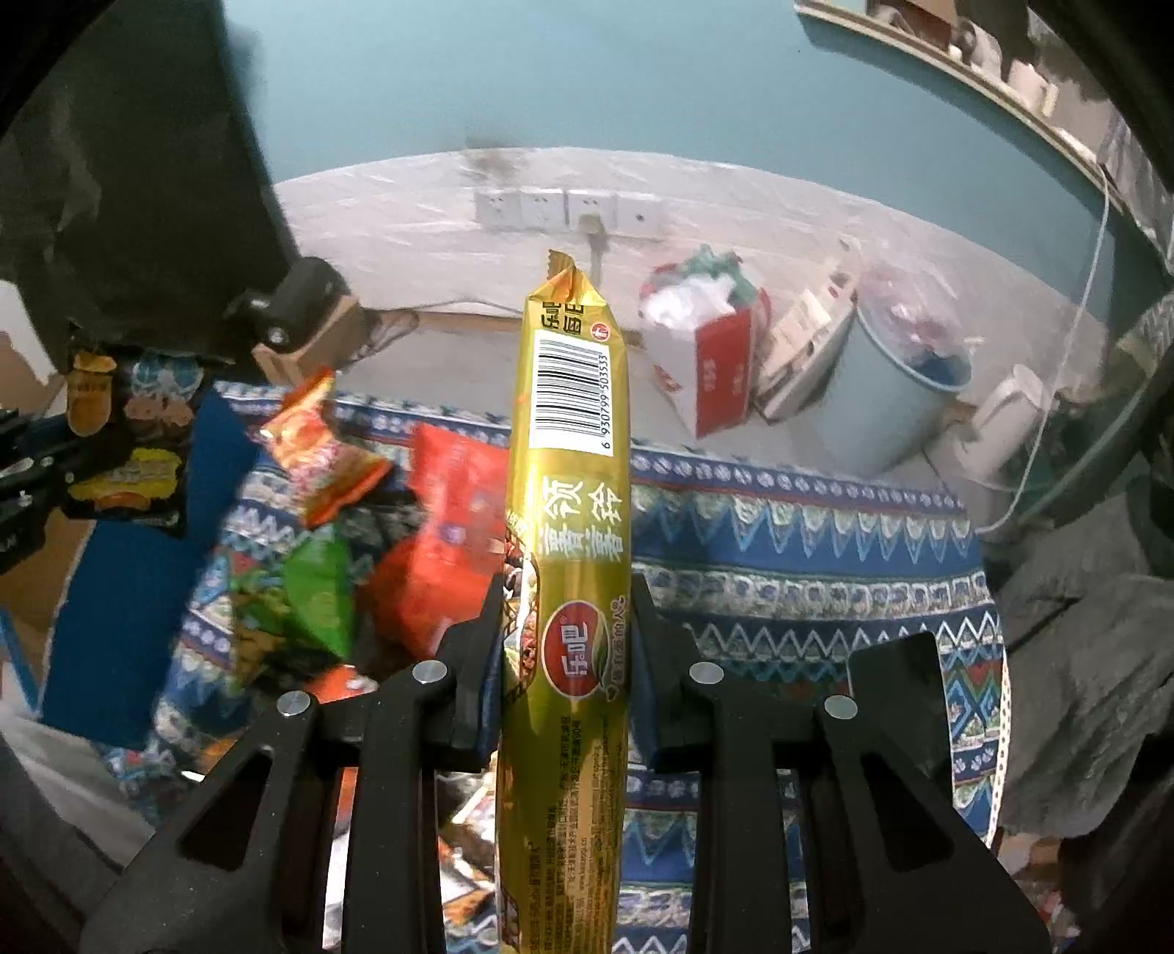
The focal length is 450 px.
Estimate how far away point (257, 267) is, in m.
0.75
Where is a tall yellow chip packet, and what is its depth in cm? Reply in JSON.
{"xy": [569, 561], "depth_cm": 9.6}
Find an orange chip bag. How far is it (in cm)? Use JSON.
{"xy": [332, 472], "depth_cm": 27.9}
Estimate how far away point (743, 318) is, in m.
0.59
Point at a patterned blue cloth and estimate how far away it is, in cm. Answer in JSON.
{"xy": [784, 571], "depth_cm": 26.6}
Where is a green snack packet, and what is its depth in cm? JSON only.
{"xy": [315, 571], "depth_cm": 21.4}
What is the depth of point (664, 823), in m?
0.20
